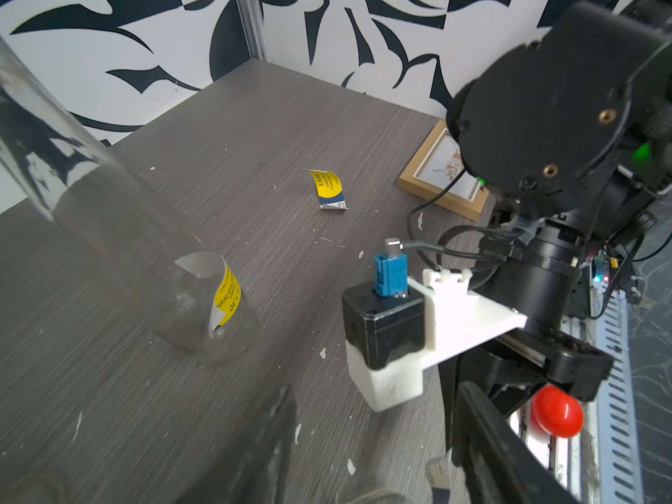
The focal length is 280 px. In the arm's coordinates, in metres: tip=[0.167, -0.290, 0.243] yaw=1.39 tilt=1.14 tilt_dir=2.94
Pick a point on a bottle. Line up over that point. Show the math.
Bottle: pixel (140, 250)
Spot straight below the gripper: (362, 453)
Gap right in the image ~ -0.139 m
Gap up in the image ~ 0.083 m
Image right, in the arm's axes = (cos(yaw), sin(yaw)) = (cos(1.39), sin(1.39)) = (0.180, 0.984)
Image up, in the arm's axes = (-sin(yaw), cos(yaw)) = (-0.984, 0.180)
Move = gap right * image right + gap up * image up = -0.139 * (0.180, 0.984) + 0.083 * (-0.984, 0.180) = (-0.107, -0.122) m
New position = tip + move = (0.167, -0.290) + (-0.107, -0.122) = (0.060, -0.412) m
Length of the move = sqrt((-0.107)**2 + (-0.122)**2) = 0.162 m
Lined up already (within 0.02 m)? 0.162 >= 0.02, so no
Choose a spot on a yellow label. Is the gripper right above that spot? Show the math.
Yellow label: pixel (227, 296)
Spot straight below the gripper: (362, 453)
Gap right in the image ~ -0.122 m
Gap up in the image ~ 0.100 m
Image right, in the arm's axes = (cos(yaw), sin(yaw)) = (cos(1.39), sin(1.39)) = (0.180, 0.984)
Image up, in the arm's axes = (-sin(yaw), cos(yaw)) = (-0.984, 0.180)
Move = gap right * image right + gap up * image up = -0.122 * (0.180, 0.984) + 0.100 * (-0.984, 0.180) = (-0.120, -0.102) m
New position = tip + move = (0.167, -0.290) + (-0.120, -0.102) = (0.047, -0.392) m
Length of the move = sqrt((-0.120)**2 + (-0.102)**2) = 0.157 m
Lined up (within 0.02 m)? 0.157 >= 0.02, so no
